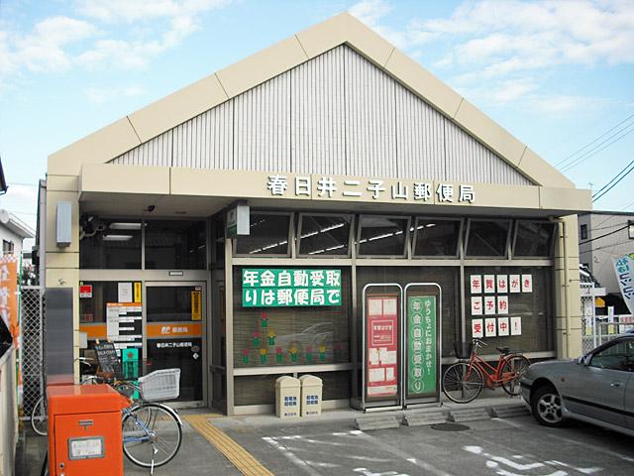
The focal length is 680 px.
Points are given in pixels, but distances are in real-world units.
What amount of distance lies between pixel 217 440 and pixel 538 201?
678 cm

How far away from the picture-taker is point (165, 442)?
26.2 ft

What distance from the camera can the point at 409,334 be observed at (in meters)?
11.5

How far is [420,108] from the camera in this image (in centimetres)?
1205

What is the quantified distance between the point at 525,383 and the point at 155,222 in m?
6.69

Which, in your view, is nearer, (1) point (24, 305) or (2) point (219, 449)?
(2) point (219, 449)

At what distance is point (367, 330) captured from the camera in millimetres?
11086

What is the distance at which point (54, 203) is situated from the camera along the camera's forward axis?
9.88 m

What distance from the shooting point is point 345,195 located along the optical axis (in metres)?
10.6

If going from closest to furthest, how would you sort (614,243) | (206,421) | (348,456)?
1. (348,456)
2. (206,421)
3. (614,243)

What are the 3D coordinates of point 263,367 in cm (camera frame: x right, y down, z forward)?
(-89, 212, 1112)

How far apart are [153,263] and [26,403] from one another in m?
2.93

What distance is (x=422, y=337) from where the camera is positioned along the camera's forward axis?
11.6 meters

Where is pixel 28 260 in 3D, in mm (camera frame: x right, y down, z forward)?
(-11839, 914, 27781)

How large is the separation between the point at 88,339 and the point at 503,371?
24.0 feet

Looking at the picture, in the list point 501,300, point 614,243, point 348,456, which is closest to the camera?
point 348,456

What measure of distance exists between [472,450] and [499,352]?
3865 mm

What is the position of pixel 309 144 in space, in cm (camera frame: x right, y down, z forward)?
(-12, -155, 1120)

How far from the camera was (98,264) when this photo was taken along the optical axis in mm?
11211

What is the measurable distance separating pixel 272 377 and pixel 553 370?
4.42m

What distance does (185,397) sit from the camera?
11680mm

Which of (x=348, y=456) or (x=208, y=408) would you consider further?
(x=208, y=408)

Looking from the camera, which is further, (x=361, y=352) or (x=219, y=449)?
(x=361, y=352)
